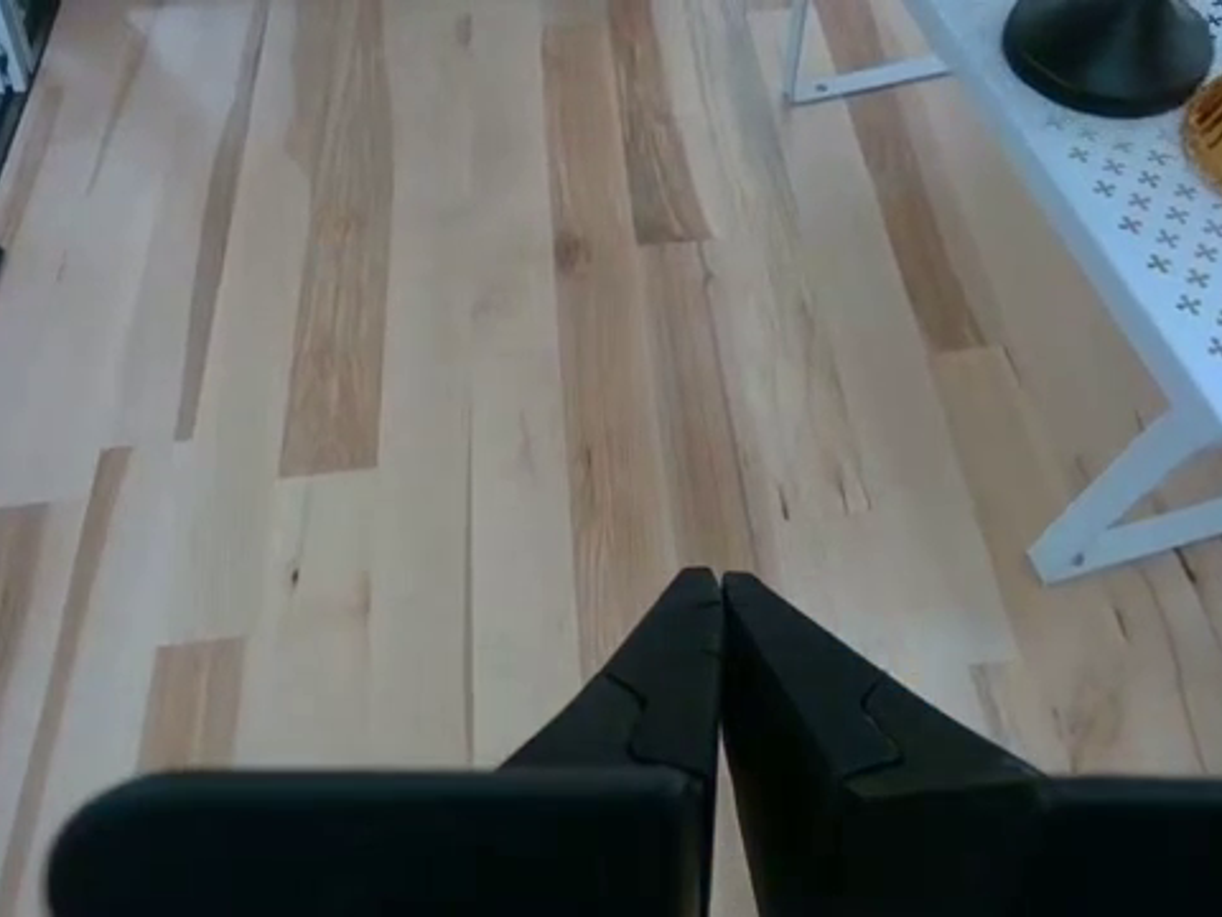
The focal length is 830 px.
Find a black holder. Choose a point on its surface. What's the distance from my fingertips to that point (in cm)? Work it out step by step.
Where the fingertips would meet: pixel (720, 604), depth ≈ 10.9 cm
Black holder: pixel (1111, 54), depth ≈ 27.5 cm
Forward = object depth − fingertip depth = 27.5 − 10.9 = 16.6 cm
Right of the fingertips ≈ 14.7 cm
Down from the fingertips ≈ -15.6 cm
Straight-line distance = √(forward² + right² + down²) = √(16.6² + 14.7² + (-15.6)²) = 27.1 cm
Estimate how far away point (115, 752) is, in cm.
32.5
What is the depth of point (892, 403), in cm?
38.6
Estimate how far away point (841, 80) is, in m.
0.49
